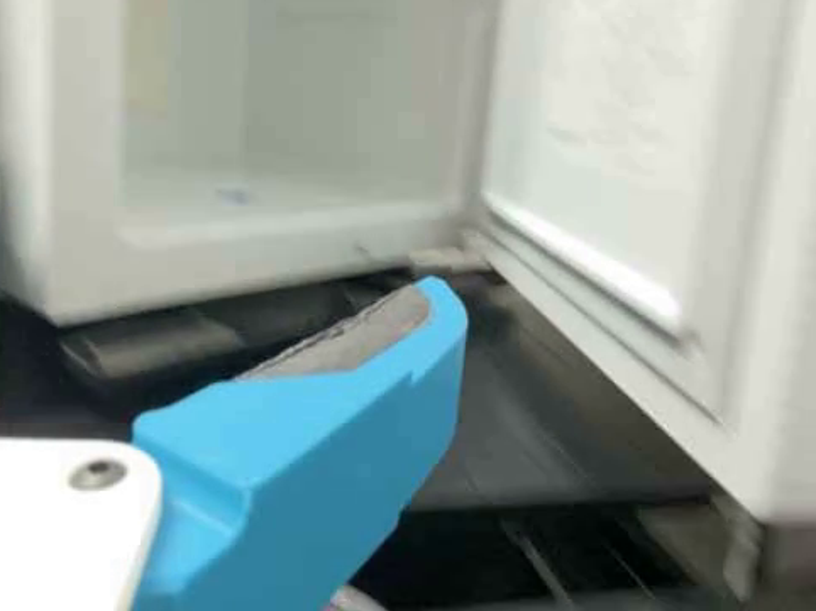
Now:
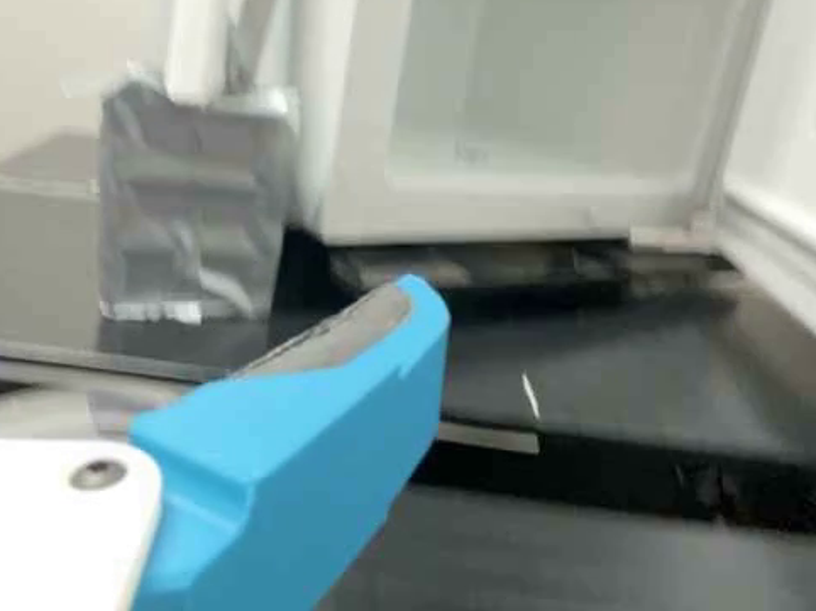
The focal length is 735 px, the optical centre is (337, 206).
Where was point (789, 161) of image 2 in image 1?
[535, 173]
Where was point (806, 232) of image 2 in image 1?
[555, 244]
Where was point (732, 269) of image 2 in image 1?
[506, 284]
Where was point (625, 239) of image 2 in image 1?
[406, 266]
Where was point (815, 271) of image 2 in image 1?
[567, 282]
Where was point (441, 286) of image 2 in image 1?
[197, 354]
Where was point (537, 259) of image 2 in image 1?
[318, 302]
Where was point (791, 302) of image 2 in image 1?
[552, 314]
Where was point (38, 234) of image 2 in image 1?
out of view
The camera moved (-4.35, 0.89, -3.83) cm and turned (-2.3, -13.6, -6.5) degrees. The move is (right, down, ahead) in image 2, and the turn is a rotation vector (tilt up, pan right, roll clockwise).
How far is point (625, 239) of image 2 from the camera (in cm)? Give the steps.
In image 1: (406, 266)
Lens distortion: small
With the camera's turn undone = (406, 266) rotated by (2.3, 13.6, 6.5) degrees = (583, 257)
Disparity in x = 583 - 625 = -42 px
Pixels from centre = 583 - 337 = 246 px
Depth = (focal length · move right - pixels from centre · move ahead) / disparity = (735 · (-4.35) - 246 · (-3.83)) / (-42) = (-3197.25 - (-942.18)) / (-42) = -2255.07 / (-42) = 53.7 cm
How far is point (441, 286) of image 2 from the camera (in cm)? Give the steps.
In image 1: (197, 354)
Lens distortion: small
With the camera's turn undone = (197, 354) rotated by (2.3, 13.6, 6.5) degrees = (359, 314)
Disparity in x = 359 - 441 = -82 px
Pixels from centre = 359 - 337 = 22 px
Depth = (focal length · move right - pixels from centre · move ahead) / disparity = (735 · (-4.35) - 22 · (-3.83)) / (-82) = (-3197.25 - (-84.26)) / (-82) = -3112.99 / (-82) = 38.0 cm
